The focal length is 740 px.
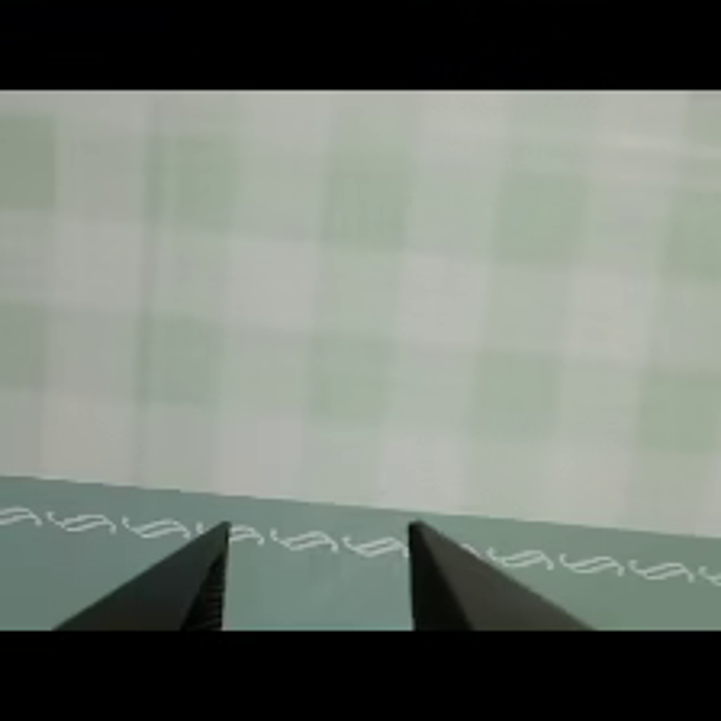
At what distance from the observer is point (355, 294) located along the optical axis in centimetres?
34.4

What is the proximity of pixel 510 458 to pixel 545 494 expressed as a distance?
0.085 feet

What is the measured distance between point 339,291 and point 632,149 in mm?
148

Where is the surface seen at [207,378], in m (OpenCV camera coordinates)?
(-0.050, -0.011, 0.349)

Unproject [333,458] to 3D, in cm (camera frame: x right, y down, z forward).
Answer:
(1.0, 2.8, 35.8)

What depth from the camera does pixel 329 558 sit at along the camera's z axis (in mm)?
369

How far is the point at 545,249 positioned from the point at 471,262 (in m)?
0.035

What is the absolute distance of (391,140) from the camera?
333 mm

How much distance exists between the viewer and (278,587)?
36.9cm

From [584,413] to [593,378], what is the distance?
1.8 centimetres

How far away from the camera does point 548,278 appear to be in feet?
1.141

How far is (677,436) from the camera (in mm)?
364

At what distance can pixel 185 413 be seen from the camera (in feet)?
1.153

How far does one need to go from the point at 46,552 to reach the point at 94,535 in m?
0.025

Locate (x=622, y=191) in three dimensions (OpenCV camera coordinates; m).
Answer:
(0.143, -0.097, 0.341)

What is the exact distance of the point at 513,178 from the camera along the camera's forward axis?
0.338 meters

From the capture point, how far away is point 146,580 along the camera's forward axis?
0.153 metres

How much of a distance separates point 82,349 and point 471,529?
0.682 feet
